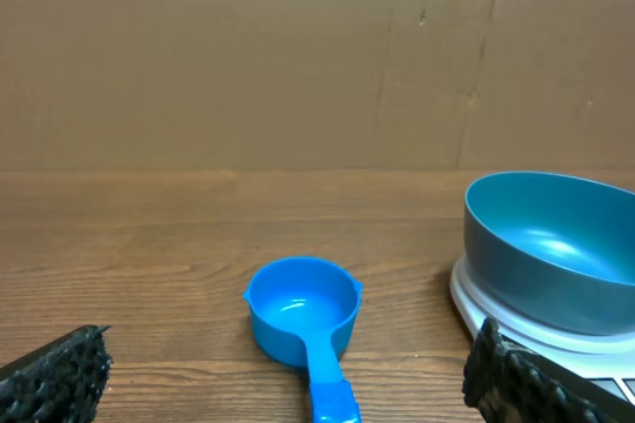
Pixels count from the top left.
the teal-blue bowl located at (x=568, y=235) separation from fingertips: 37.2 cm
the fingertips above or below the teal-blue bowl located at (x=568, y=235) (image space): Below
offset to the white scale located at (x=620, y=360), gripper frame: 23.6 cm to the right / 14.4 cm down / 12.8 cm forward
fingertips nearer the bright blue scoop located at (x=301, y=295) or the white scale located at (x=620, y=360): The bright blue scoop
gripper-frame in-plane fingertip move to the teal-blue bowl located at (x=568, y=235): 26.0 cm to the right / 10.6 cm down
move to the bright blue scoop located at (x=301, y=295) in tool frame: 0.7 cm to the right / 14.4 cm down / 20.2 cm forward
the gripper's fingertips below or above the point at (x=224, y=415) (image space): Above
